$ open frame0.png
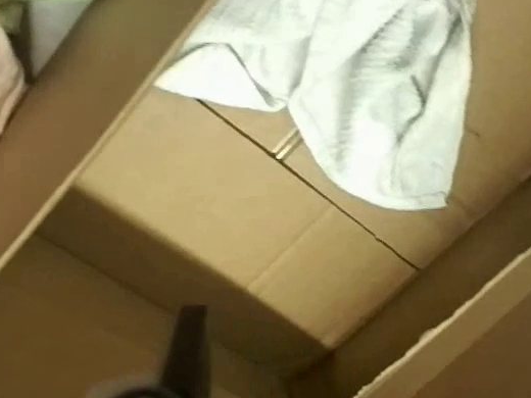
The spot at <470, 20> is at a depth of 54.8 cm.
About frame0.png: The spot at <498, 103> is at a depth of 58.7 cm.
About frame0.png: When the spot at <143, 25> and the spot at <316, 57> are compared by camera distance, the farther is the spot at <316, 57>.
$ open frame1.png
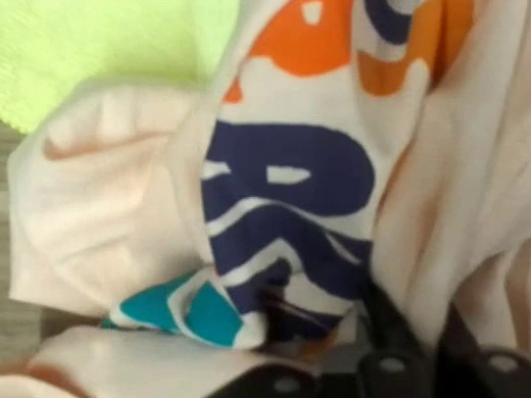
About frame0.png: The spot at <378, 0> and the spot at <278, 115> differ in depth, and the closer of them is the spot at <378, 0>.
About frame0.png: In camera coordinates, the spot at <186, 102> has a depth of 55.6 cm.
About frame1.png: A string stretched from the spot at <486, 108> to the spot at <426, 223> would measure 2.7 cm.
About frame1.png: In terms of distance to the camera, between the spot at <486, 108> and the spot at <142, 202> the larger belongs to the spot at <142, 202>.
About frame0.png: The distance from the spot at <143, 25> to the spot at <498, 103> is 34.7 cm.
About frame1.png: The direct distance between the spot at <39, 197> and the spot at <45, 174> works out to 0.9 cm.
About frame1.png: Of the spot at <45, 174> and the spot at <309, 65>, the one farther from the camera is the spot at <45, 174>.
